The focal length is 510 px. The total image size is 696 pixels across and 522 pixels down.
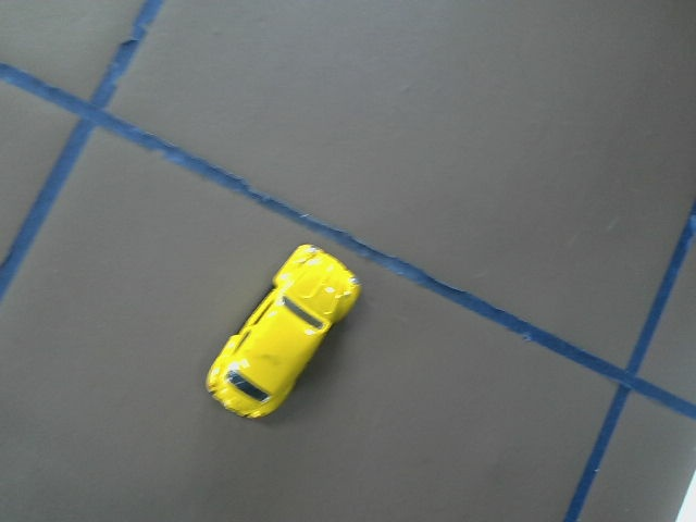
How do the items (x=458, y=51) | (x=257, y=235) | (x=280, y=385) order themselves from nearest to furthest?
(x=280, y=385) → (x=257, y=235) → (x=458, y=51)

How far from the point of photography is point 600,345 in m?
0.353

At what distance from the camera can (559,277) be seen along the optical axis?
34.9 cm

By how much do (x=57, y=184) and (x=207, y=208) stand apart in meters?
0.087

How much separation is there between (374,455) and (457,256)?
14.0 centimetres

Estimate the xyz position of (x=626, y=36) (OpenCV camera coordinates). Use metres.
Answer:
(0.201, -0.164, 0.363)

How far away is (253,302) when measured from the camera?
0.315 m

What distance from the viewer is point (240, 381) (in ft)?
0.944

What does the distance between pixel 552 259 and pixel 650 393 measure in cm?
12.1

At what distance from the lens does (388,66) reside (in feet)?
1.093

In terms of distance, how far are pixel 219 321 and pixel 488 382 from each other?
0.594 feet

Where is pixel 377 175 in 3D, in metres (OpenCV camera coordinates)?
(0.019, -0.058, 0.330)

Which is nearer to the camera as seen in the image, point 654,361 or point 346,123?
point 346,123

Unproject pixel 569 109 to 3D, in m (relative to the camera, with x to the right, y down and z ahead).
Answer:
(0.155, -0.108, 0.354)

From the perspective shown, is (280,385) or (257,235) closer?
(280,385)

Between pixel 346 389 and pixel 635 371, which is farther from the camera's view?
pixel 635 371

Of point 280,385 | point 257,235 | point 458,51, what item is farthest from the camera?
point 458,51

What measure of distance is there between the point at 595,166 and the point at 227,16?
0.267 metres

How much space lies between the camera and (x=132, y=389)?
30.3 centimetres

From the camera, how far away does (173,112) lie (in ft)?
1.017

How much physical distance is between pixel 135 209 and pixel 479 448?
267 millimetres

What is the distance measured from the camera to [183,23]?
0.312 metres

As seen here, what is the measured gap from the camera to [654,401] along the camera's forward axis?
359mm
